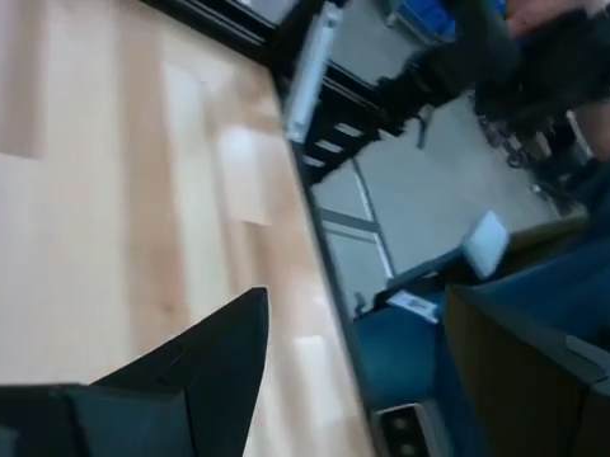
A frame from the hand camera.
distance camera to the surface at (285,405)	0.284 metres
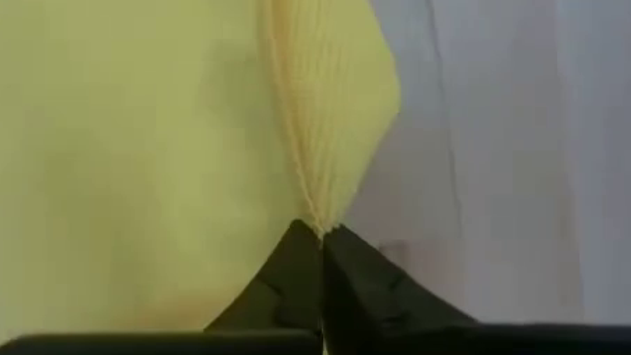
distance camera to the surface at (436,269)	0.162 metres
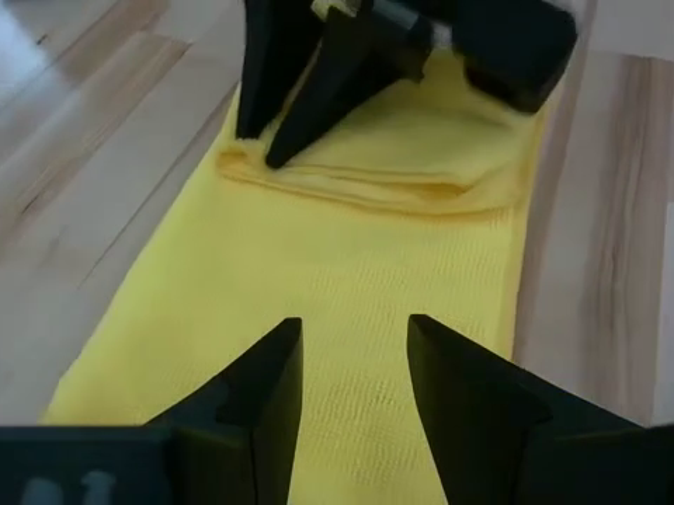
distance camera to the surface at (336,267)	0.187 metres
